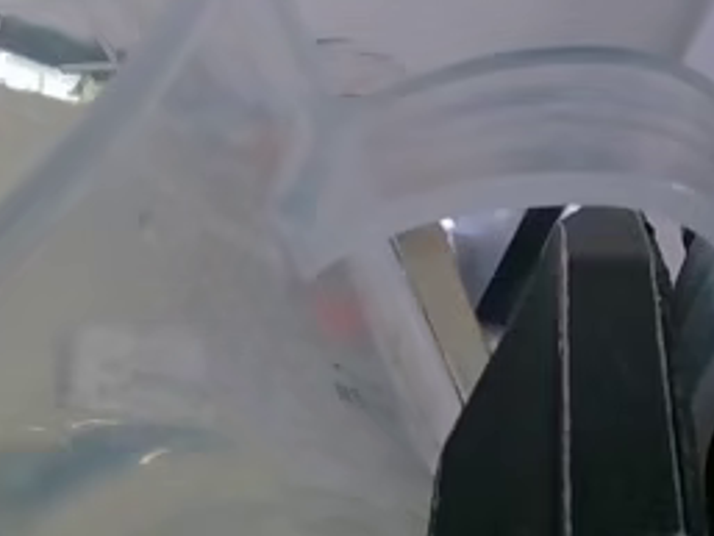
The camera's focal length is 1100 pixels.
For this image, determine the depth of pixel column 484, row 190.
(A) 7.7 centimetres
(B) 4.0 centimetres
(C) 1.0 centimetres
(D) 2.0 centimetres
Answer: A
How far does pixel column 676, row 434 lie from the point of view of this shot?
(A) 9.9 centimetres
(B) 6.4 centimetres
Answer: B
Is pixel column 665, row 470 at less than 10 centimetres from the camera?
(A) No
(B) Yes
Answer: B
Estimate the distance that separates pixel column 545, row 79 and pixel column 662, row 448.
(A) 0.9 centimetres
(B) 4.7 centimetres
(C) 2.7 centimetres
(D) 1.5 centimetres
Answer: C
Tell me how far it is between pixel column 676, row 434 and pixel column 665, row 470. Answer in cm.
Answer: 0.3 centimetres.
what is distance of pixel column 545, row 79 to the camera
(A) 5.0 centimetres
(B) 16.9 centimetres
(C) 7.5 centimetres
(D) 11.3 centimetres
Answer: C
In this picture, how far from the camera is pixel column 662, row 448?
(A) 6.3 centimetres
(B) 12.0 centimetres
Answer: A
